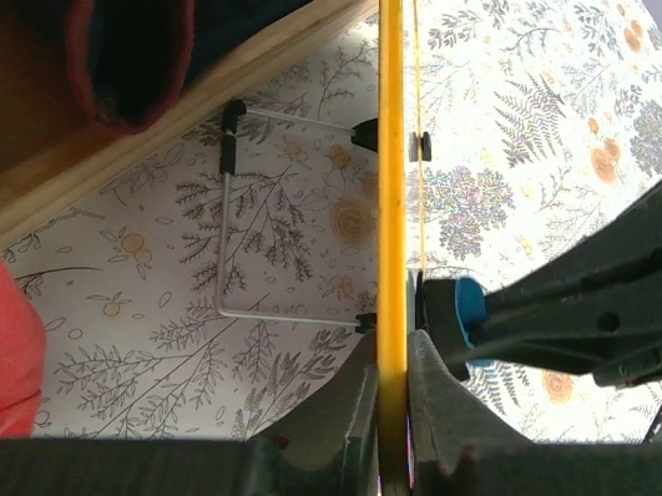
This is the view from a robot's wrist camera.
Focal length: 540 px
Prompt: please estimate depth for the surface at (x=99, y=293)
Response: roughly 12.7in

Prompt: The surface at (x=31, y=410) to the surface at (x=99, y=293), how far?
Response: roughly 3.4in

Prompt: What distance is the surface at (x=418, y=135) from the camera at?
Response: roughly 18.7in

